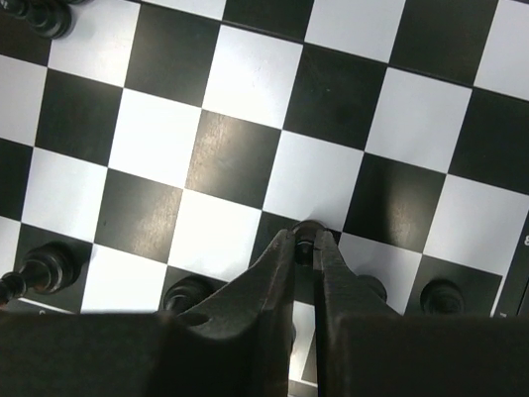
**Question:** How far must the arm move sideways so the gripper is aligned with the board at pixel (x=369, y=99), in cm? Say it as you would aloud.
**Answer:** Right two centimetres

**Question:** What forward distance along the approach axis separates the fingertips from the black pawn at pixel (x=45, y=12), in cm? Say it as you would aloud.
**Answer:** Six centimetres

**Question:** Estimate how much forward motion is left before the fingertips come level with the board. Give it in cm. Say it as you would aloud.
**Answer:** Four centimetres

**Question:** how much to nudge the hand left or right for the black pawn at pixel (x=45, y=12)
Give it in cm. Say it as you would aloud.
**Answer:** Left nine centimetres

